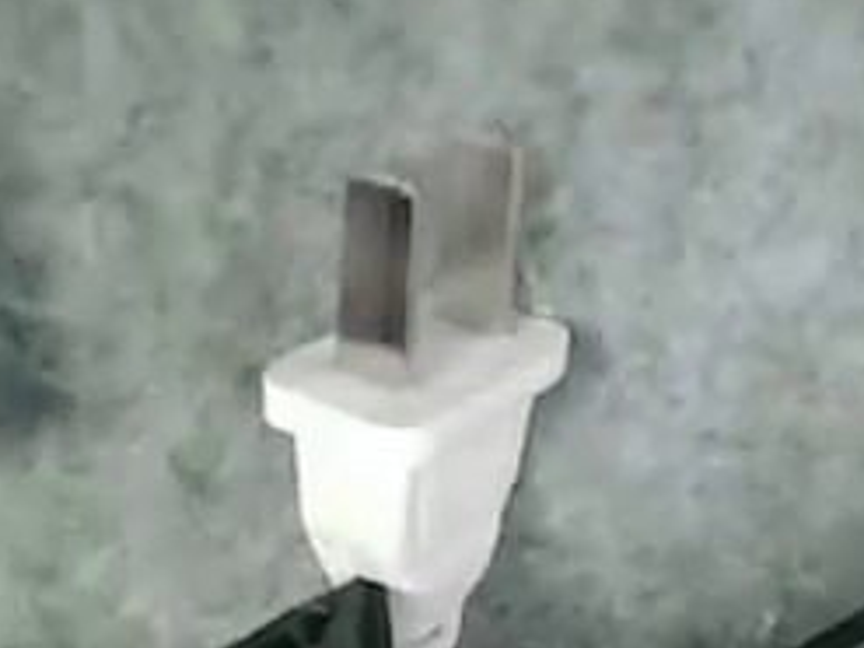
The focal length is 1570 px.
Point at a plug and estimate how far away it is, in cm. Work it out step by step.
Position in the image: (404, 408)
Endpoints: (263, 390), (514, 479)
Size in the image = √((514 - 263)² + (479 - 390)²) = 266 px
True size ≈ 2.2 cm
Depth = focal length · true size / size in the image = 1570 · 2.2 / 266 = 13.0 cm
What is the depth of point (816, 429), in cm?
13.4
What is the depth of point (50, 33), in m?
0.117
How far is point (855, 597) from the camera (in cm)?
14.1
